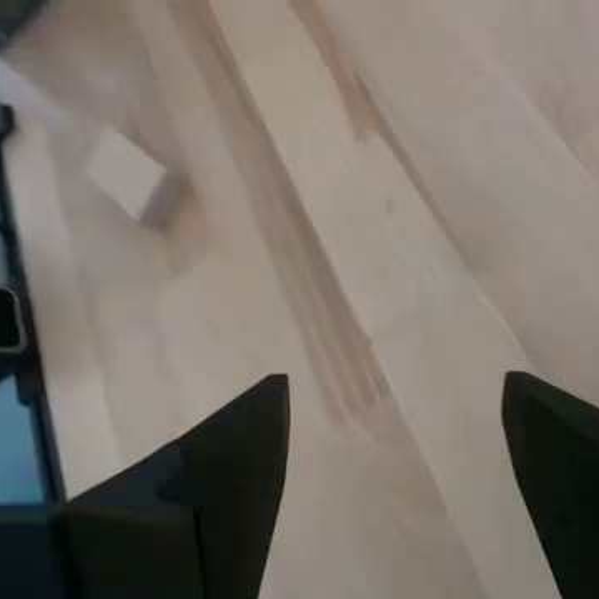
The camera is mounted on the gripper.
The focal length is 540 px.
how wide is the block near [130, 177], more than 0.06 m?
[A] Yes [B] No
[B]
